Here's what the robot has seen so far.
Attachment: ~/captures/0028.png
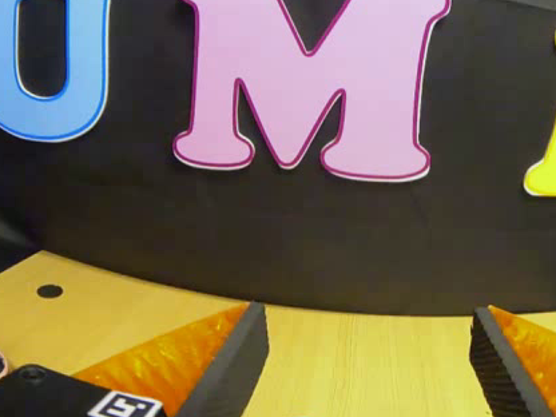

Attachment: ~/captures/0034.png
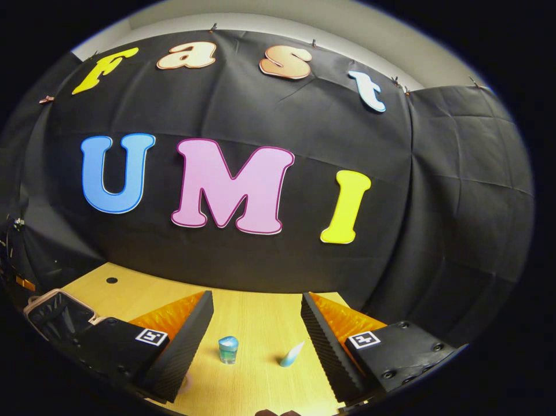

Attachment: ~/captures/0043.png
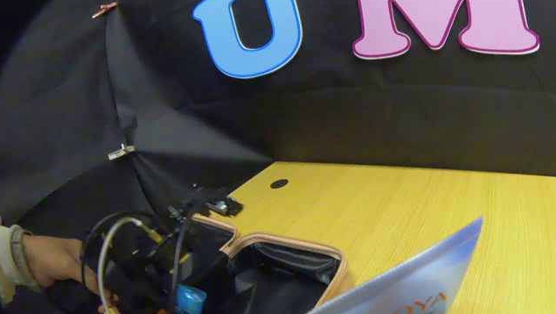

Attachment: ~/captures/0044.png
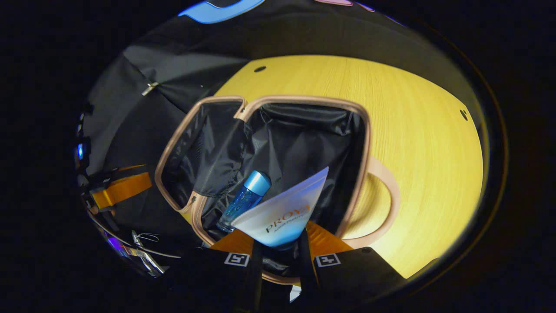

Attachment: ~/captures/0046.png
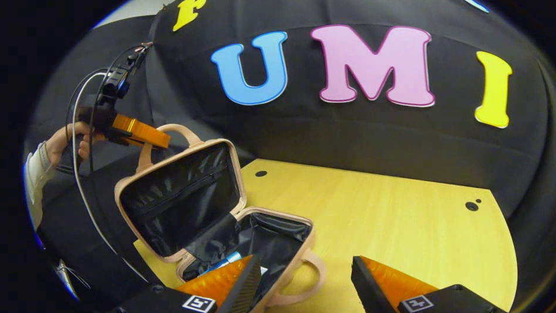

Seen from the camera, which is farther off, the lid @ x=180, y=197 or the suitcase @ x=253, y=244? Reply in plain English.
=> The suitcase is further away.
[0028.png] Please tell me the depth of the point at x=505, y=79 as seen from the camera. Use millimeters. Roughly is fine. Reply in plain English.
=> Depth: 508 millimeters.
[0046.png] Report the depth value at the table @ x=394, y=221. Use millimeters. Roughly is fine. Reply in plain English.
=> About 442 millimeters.
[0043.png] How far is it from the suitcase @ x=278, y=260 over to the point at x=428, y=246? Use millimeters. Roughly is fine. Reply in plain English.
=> Around 273 millimeters.
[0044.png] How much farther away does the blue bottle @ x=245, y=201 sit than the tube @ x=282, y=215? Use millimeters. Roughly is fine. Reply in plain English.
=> Roughly 142 millimeters.
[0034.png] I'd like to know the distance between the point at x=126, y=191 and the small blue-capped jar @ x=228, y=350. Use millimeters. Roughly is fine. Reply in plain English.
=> 619 millimeters
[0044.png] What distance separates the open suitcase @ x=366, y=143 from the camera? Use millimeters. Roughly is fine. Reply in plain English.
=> Close to 161 millimeters.
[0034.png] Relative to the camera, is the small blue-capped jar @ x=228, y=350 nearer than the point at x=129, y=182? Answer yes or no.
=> yes
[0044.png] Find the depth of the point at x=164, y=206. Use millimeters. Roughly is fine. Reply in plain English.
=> Roughly 593 millimeters from the viewpoint.
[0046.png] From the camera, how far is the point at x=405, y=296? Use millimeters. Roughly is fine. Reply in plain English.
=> 57 millimeters, roughly.
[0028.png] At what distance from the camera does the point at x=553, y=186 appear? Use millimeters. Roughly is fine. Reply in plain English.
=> The point at x=553, y=186 sits about 568 millimeters away.
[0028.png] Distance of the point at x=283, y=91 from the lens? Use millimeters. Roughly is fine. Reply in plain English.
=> 562 millimeters.
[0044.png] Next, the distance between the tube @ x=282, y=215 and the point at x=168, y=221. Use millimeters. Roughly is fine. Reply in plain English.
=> Roughly 940 millimeters.
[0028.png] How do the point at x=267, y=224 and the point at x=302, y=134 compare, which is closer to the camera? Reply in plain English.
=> The point at x=302, y=134, it seems.
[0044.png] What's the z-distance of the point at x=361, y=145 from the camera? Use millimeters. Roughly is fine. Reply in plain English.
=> About 176 millimeters from the camera.
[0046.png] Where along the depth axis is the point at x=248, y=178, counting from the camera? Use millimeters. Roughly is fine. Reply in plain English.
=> The point at x=248, y=178 sits about 872 millimeters away.
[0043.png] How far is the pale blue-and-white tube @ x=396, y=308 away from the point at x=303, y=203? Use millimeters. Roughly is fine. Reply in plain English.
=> Approximately 637 millimeters.
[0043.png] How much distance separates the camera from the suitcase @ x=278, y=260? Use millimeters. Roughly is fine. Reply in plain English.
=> About 476 millimeters from the camera.
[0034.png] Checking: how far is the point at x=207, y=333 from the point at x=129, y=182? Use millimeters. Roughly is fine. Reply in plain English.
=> Looks like 615 millimeters.
